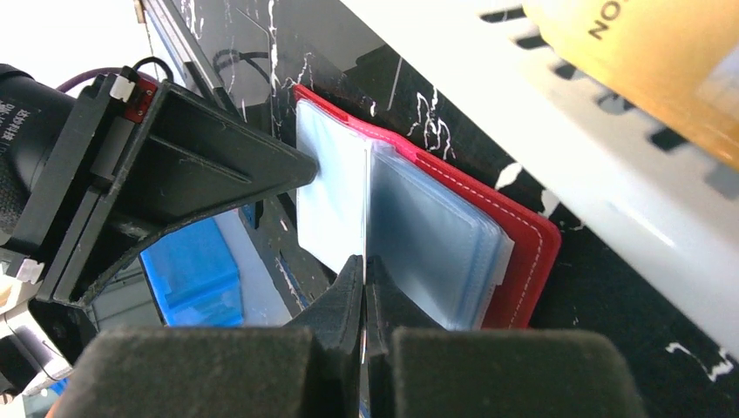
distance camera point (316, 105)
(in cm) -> approx. 18.4 centimeters
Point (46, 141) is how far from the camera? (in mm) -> approx. 153 millimeters
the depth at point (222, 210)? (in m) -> approx. 0.182 meters
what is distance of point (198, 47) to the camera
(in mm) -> approx. 360 millimeters
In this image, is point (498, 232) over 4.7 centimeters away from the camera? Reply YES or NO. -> YES
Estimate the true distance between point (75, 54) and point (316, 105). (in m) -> approx. 0.574 meters
